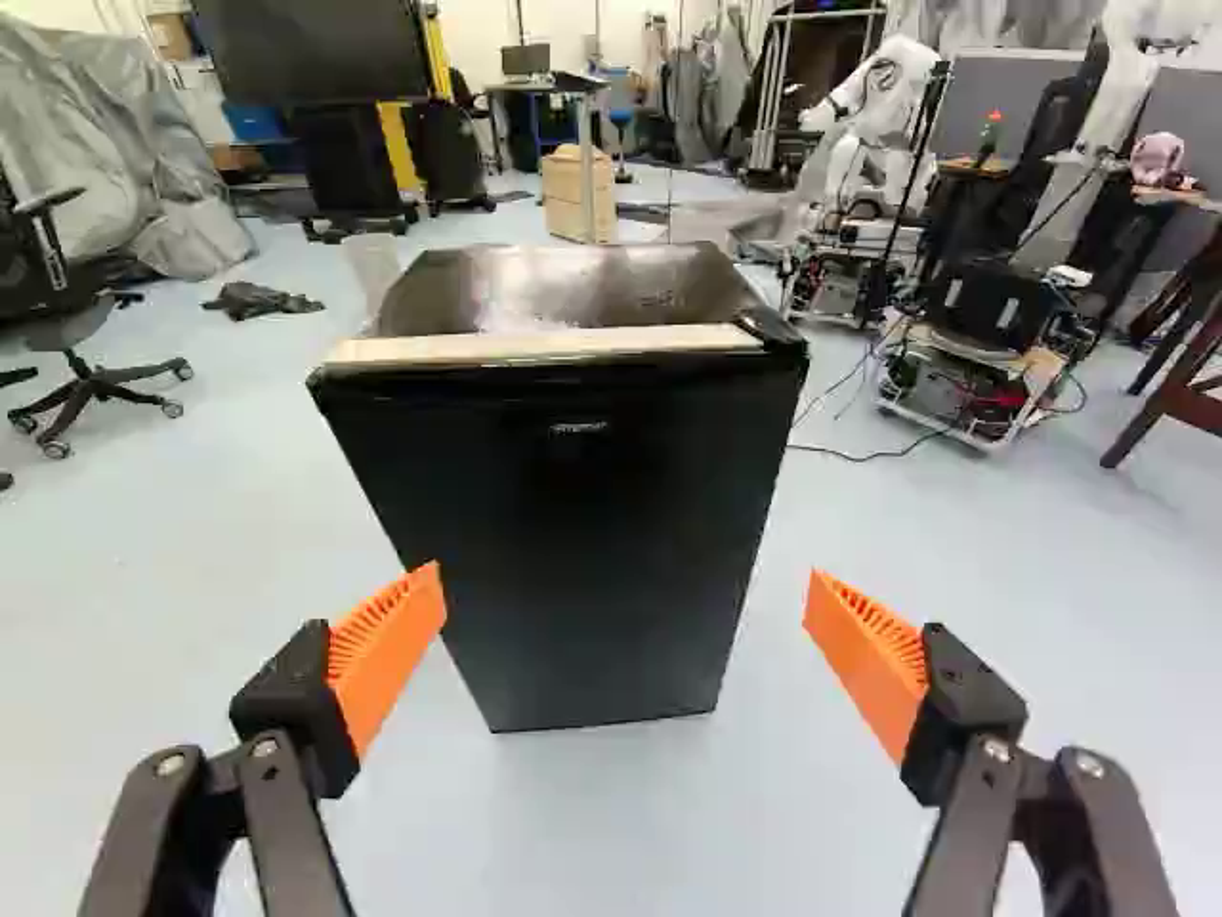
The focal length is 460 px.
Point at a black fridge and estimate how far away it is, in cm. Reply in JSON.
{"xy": [571, 533], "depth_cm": 57.0}
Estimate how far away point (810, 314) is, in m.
2.332
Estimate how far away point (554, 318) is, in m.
0.526
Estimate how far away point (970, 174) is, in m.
2.200
